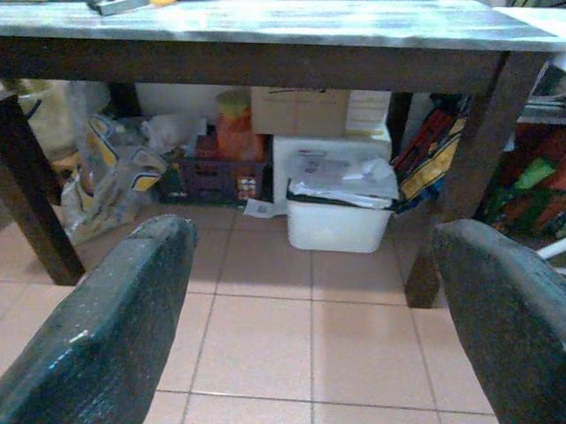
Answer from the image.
[request] Please report the distance between the lens and the point at (395, 110).
Options: 185.5 inches | 26.0 inches | 50.1 inches | 96.4 inches
[reply] 50.1 inches
[request] Depth check: which is nearer the camera, the point at (407, 48) or the point at (357, 284)?
Options: the point at (407, 48) | the point at (357, 284)
[reply] the point at (407, 48)
[request] What is the depth value of the point at (374, 131)?
Options: 93.1 inches | 378.0 inches | 187.6 inches | 46.2 inches
[reply] 46.2 inches
[request] Looking at this photo, is the point at (248, 382) or the point at (363, 48) farther from where the picture was taken?
Options: the point at (248, 382) | the point at (363, 48)
[reply] the point at (248, 382)
[request] Guess how far the point at (419, 355) is from the lens.
Options: 22.8 inches | 34.7 inches
[reply] 34.7 inches
[request] How far apart, point to point, are the point at (357, 284) and the point at (419, 355)?
Options: 5.5 inches | 9.7 inches
[reply] 9.7 inches
[request] How far does the point at (363, 48) sit from the point at (407, 48)?
Options: 4.4 inches | 2.6 inches | 1.6 inches | 7.3 inches
[reply] 2.6 inches
